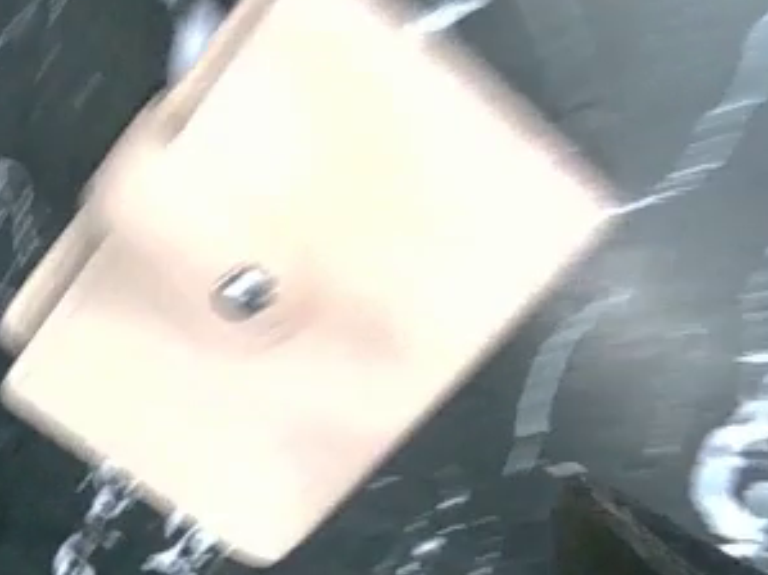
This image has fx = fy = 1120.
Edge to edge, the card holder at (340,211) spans 0.11 metres.
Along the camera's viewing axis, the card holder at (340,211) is 0.21 metres out.
